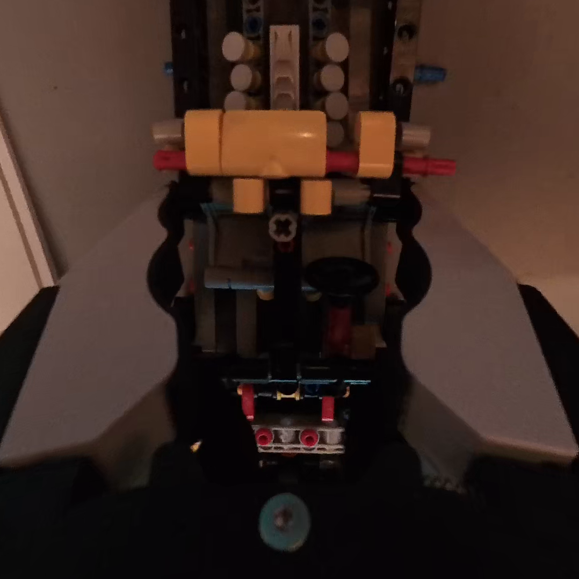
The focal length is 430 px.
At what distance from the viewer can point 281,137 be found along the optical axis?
0.308ft

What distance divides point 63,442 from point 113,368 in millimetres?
13

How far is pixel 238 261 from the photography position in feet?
0.49

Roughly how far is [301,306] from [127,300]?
0.229ft

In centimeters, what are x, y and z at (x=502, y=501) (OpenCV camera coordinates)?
(2.8, 2.7, 6.1)

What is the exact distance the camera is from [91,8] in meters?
0.14

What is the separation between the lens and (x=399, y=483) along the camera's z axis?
0.06 metres

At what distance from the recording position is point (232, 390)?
15.0 cm

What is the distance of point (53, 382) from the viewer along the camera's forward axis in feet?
0.24

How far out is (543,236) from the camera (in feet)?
0.53

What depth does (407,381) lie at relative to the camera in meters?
0.07

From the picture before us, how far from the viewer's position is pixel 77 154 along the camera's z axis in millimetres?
161

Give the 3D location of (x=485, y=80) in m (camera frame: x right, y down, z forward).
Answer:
(0.071, -0.076, 0.144)

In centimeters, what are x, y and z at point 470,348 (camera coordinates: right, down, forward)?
(3.2, 0.9, 7.8)
